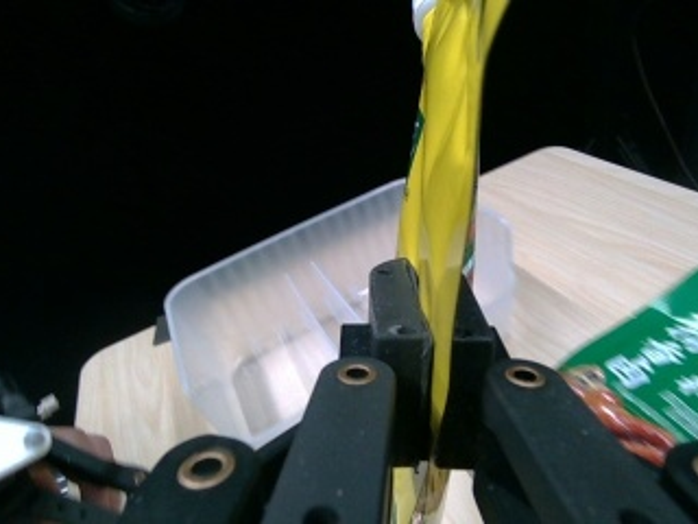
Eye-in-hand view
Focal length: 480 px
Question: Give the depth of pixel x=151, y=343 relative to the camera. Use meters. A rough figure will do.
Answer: Its depth is about 0.48 m.

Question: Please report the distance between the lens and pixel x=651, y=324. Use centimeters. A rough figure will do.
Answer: It's 33 cm away.

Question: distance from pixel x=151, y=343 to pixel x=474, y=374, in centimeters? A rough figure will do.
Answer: They're about 47 cm apart.

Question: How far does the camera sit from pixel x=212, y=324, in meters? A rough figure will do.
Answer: 0.39 m or so.

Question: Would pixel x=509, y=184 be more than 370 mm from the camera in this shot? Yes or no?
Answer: yes

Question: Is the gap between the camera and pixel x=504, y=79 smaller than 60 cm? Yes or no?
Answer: no

